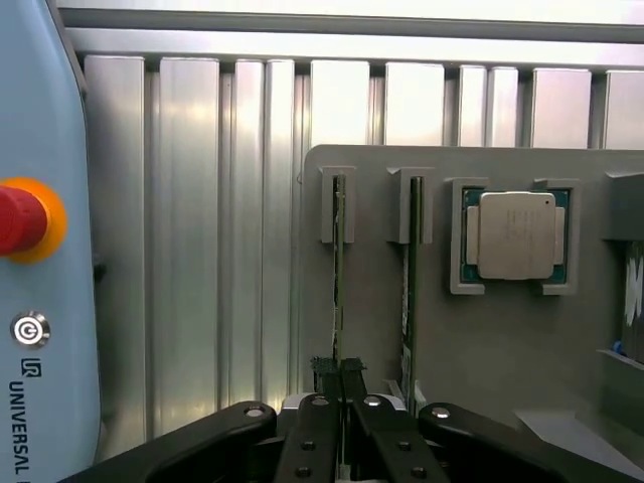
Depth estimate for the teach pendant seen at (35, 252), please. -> 6.8 in
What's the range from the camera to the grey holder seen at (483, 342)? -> 8.3 in
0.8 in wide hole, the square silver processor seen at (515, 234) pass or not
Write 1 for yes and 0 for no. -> 0
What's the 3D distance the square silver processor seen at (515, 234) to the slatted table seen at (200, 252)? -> 6.4 in
